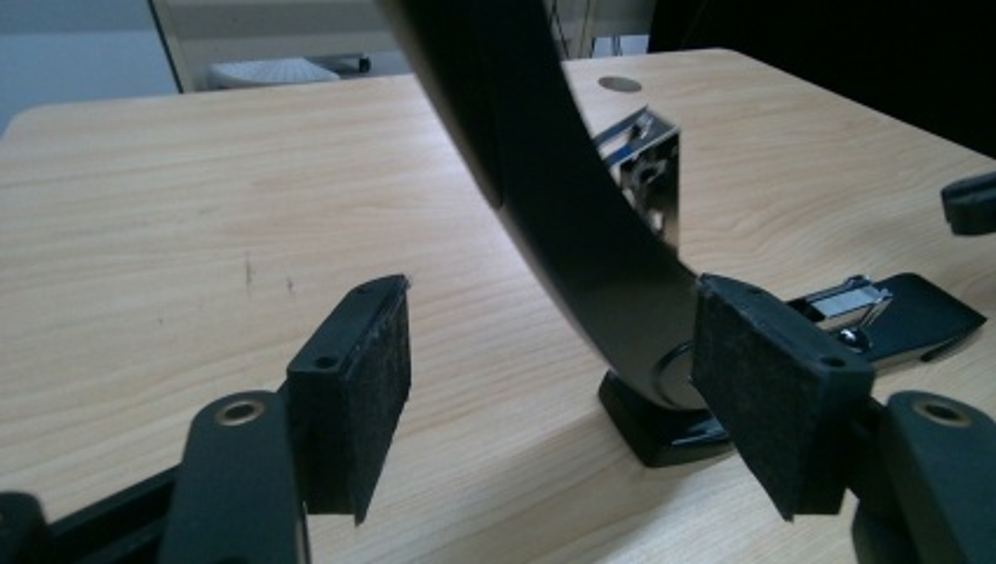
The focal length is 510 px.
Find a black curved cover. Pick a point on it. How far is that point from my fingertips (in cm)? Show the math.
Where the fingertips would meet: pixel (542, 315), depth ≈ 11.4 cm
Black curved cover: pixel (475, 41), depth ≈ 8.5 cm
Forward = object depth - fingertip depth = 8.5 - 11.4 = -2.9 cm
Right of the fingertips ≈ -1.4 cm
Down from the fingertips ≈ -4.8 cm
Total distance = sqrt(forward^2 + right^2 + down^2) = sqrt((-2.9)^2 + (-1.4)^2 + (-4.8)^2) = 5.8 cm
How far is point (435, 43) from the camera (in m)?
0.087
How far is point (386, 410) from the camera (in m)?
0.088
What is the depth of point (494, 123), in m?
0.095
